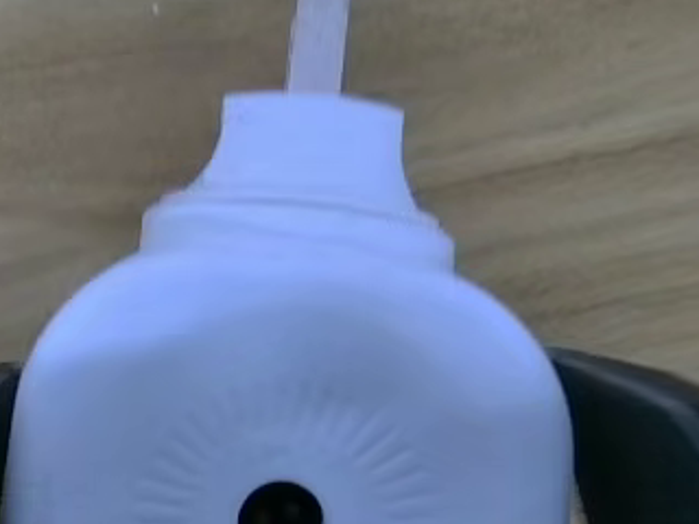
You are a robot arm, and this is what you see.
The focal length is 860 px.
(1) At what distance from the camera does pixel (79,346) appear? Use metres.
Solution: 0.080 m
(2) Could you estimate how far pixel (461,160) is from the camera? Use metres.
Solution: 0.133 m
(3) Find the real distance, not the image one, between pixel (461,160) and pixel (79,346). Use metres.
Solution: 0.072 m
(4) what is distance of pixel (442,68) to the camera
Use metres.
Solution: 0.134 m
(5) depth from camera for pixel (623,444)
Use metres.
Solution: 0.090 m
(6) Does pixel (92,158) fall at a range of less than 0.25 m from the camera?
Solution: yes
